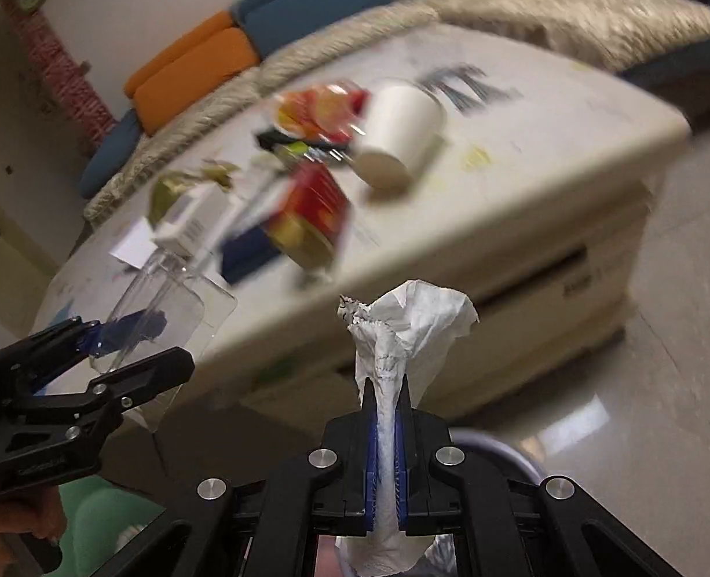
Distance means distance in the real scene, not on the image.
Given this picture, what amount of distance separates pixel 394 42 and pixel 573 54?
410 millimetres

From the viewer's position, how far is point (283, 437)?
23.81 inches

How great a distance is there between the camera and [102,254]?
627 mm

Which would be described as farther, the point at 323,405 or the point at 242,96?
the point at 242,96

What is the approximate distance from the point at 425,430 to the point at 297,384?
322 mm

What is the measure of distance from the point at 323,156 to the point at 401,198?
0.136 metres

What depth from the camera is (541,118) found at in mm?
286

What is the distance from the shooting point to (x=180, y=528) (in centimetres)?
5.2

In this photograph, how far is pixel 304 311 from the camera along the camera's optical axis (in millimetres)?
269

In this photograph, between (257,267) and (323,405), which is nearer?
(257,267)

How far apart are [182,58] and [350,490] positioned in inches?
86.02

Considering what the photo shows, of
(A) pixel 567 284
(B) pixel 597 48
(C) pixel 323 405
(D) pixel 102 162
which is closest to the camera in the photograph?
(A) pixel 567 284

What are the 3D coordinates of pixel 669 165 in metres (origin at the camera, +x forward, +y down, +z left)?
(0.238, -0.130, -0.314)

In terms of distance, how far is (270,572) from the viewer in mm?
44

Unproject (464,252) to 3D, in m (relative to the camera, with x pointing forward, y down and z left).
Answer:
(0.263, -0.028, -0.084)

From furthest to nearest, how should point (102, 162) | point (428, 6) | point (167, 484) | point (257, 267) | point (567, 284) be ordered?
point (102, 162) → point (428, 6) → point (167, 484) → point (567, 284) → point (257, 267)

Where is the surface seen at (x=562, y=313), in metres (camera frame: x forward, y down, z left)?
(0.428, 0.032, -0.284)

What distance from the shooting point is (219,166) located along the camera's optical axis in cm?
45.0

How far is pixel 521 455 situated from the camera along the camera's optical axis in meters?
0.296

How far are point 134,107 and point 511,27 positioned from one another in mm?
2131

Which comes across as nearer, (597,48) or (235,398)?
(235,398)

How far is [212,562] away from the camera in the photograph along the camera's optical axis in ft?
0.156

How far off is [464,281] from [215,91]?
5.597ft
